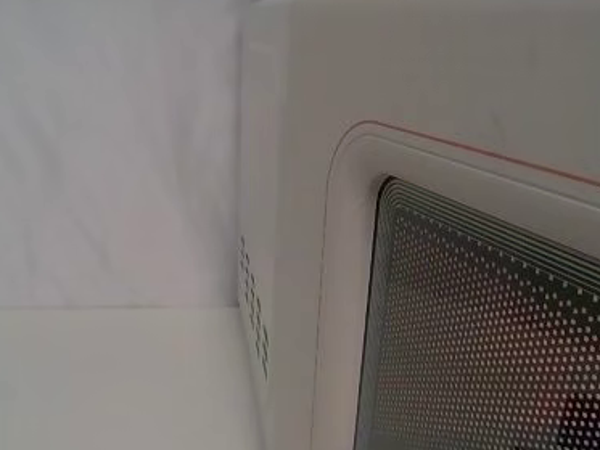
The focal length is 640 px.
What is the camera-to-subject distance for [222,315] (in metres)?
0.55

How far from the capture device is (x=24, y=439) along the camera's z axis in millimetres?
367

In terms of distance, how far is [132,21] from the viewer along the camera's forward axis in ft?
1.60

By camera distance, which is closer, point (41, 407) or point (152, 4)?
point (41, 407)

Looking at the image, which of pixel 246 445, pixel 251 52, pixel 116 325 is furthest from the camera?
pixel 116 325

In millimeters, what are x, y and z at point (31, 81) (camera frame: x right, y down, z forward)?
(-204, -109, 490)

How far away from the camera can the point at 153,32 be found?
1.614 ft

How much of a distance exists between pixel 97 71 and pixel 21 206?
0.418 ft

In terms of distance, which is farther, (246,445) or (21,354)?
(21,354)

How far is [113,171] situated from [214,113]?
0.10 m

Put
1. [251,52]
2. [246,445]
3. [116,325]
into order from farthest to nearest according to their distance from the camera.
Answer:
[116,325], [251,52], [246,445]

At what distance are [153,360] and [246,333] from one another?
0.241 ft

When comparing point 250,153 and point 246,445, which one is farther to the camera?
point 250,153

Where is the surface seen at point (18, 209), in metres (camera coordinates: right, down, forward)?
(-0.231, -0.012, 0.519)

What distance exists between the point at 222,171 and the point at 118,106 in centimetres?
9.6

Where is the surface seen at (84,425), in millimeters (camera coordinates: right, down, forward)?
(-135, 125, 385)

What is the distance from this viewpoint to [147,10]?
486 mm

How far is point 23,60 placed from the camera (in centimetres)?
48.4

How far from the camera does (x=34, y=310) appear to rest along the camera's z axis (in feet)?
1.76

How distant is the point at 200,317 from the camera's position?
545mm

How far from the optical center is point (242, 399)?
0.42m

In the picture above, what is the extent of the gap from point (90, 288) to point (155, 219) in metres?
0.09

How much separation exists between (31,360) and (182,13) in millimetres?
282
